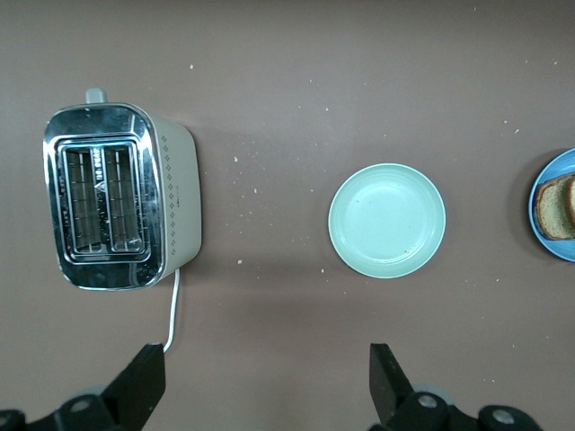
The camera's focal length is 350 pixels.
Prompt: What's the depth of the point at [140, 402] in this frame? No need to be exact. Say it as you would aloud.
Response: Five inches

Prompt: What's the depth of the point at [419, 200] in this frame? No need to be exact. Say it as you would aloud.
Response: Twenty-four inches

Prompt: What's the depth of the point at [102, 227] in this frame? No need to be exact. Say it as you would aloud.
Response: Eighteen inches

Prompt: What's the depth of the point at [214, 245] in this frame? No need to be exact. Say it as you would aloud.
Response: Twenty-five inches

Prompt: What's the depth of the point at [41, 320] in this frame? No need to be exact. Say it as you would aloud.
Response: Twenty-seven inches

Prompt: What's the depth of the point at [130, 181] in this frame? No need to be exact. Say it as you would aloud.
Response: Nineteen inches

Prompt: Give the depth of the point at [526, 391] relative to the camera. No need to be exact. Say it as you would aloud.
Response: Twenty-five inches

Prompt: How far apart are the point at [526, 391] and the point at [130, 181] in real space, point to point? No need to be exact. Say it as you would aloud.
Response: Thirty inches

